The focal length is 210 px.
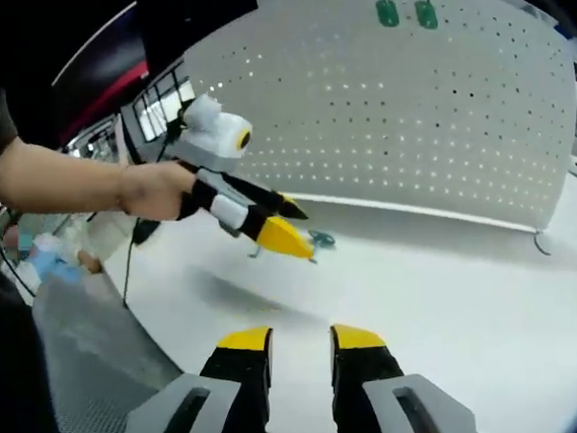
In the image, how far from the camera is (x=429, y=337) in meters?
0.16

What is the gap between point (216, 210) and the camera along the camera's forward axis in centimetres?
18.2

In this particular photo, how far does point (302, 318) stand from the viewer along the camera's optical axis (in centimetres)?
22.2

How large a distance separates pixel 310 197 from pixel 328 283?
7.94 inches

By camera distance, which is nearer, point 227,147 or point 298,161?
point 227,147

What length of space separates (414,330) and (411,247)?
125 millimetres

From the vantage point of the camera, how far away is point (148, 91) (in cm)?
410.7

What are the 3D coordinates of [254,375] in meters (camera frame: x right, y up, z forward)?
(-0.013, -0.057, 0.062)

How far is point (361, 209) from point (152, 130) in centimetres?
570.7

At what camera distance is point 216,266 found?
32.5cm

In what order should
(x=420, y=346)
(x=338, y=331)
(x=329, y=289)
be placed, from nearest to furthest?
(x=338, y=331) → (x=420, y=346) → (x=329, y=289)

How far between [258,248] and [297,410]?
0.784 ft

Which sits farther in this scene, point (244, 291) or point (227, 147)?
point (244, 291)

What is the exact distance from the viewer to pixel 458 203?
26.6 cm

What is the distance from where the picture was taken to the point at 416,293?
0.21m

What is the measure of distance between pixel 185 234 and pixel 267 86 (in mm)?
334

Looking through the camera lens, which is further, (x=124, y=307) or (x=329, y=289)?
(x=124, y=307)

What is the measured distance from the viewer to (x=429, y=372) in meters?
0.13

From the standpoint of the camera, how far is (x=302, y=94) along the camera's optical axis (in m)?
0.29

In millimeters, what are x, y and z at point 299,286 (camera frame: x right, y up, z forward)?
(14, -88, 260)

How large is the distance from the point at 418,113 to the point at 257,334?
307 mm

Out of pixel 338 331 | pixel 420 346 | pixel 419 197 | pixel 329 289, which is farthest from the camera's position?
pixel 419 197

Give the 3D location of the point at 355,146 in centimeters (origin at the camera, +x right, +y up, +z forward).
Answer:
(10.2, 10.9, 30.9)
